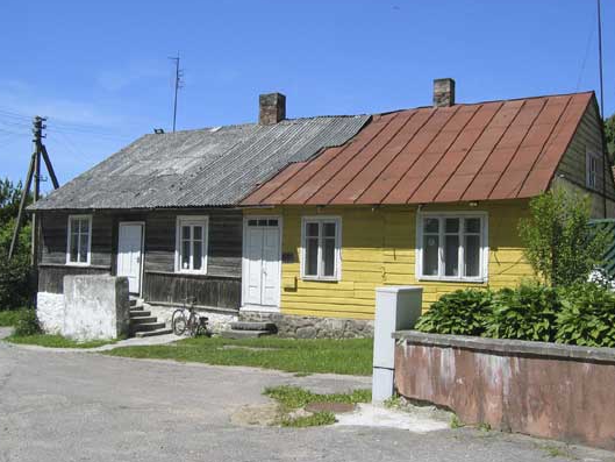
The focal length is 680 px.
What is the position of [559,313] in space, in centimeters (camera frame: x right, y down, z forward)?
(265, 87, 714)

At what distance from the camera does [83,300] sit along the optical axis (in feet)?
61.0

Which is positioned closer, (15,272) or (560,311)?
(560,311)

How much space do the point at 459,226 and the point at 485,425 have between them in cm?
777

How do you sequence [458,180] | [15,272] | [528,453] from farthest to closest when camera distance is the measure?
1. [15,272]
2. [458,180]
3. [528,453]

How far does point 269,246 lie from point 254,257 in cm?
55

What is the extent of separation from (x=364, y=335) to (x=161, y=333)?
5.96m

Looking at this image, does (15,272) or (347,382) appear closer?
(347,382)

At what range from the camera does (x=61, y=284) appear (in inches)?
865

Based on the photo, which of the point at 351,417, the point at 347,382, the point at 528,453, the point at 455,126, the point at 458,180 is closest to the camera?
the point at 528,453

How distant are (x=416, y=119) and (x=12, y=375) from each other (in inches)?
474

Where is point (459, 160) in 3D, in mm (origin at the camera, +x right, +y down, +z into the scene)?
(3517, -1638, 15683)

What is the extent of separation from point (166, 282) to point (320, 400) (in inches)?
437

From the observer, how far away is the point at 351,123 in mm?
20042

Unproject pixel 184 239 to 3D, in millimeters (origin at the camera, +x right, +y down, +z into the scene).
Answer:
(-3465, 228, 19147)

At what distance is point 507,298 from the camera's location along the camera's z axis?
762 cm

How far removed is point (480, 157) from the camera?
1542 centimetres

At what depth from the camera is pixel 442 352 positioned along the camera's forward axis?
7.70 meters

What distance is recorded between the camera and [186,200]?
18345 mm

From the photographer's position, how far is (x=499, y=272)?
14.0 meters

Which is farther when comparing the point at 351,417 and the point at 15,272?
the point at 15,272

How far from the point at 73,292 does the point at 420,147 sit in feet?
33.3

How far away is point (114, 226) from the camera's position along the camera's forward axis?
20.8m
